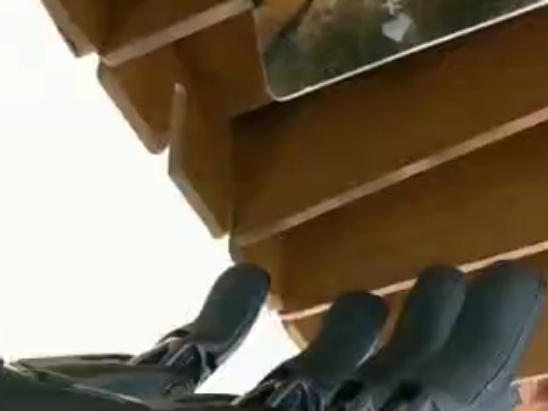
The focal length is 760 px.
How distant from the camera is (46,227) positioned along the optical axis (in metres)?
0.39

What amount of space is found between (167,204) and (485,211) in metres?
0.22

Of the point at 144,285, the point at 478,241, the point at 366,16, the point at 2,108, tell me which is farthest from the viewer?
the point at 144,285

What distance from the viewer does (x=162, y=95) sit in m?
0.18

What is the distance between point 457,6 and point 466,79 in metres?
0.04

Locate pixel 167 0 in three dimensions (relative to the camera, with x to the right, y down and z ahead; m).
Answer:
(-0.021, -0.041, 0.160)

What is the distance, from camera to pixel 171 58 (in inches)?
7.25

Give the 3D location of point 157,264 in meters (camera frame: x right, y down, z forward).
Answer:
(-0.063, 0.033, 0.430)

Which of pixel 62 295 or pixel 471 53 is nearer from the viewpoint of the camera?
pixel 471 53

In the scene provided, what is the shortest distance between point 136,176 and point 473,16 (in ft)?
0.81

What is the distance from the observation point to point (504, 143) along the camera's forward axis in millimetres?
186

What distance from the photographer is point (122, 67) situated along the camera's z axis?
0.17 meters

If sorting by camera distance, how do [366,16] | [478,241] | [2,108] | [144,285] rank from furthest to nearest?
1. [144,285]
2. [2,108]
3. [478,241]
4. [366,16]

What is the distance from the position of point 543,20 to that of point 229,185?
83 millimetres

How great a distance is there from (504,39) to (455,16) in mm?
44

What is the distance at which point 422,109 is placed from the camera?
17.1cm

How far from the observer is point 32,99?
309mm

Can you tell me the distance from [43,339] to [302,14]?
0.42 meters

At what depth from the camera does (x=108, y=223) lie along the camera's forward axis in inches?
15.39

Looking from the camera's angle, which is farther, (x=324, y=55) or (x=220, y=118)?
(x=220, y=118)

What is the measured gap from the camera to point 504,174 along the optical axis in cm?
18.1

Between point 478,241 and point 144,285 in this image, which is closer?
point 478,241

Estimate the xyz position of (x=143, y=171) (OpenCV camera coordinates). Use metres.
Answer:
(-0.057, -0.015, 0.351)
